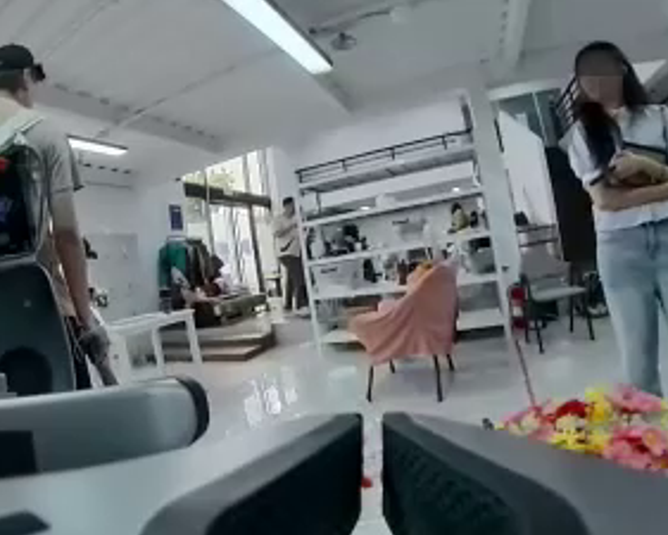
the spot at pixel (609, 10) to the spot at pixel (578, 388) straight line (m) ... 3.37
the spot at pixel (322, 324) depth estimate (m) ... 4.11
viewer distance to the spot at pixel (574, 238) (m) ... 4.86
range the spot at pixel (628, 89) to the spot at pixel (241, 55) (m) ... 2.95
